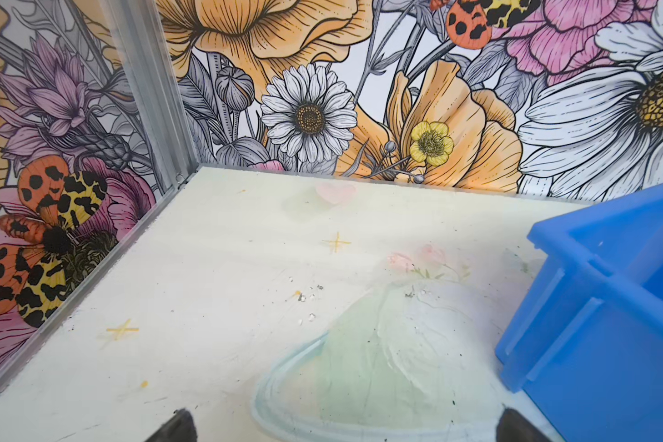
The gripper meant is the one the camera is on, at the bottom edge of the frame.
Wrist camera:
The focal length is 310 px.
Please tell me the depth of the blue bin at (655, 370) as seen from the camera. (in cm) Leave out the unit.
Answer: 13.7
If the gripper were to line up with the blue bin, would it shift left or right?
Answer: right
